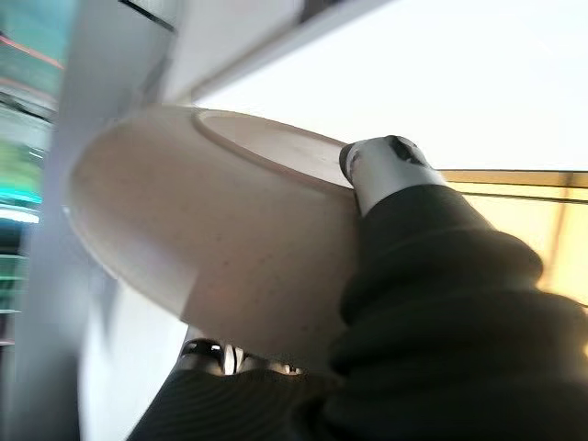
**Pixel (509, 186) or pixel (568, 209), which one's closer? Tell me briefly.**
Pixel (568, 209) is closest.

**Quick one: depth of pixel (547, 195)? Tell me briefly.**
Maybe 23.2 in.

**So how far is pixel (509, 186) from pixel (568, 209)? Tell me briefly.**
Approximately 4.6 in.

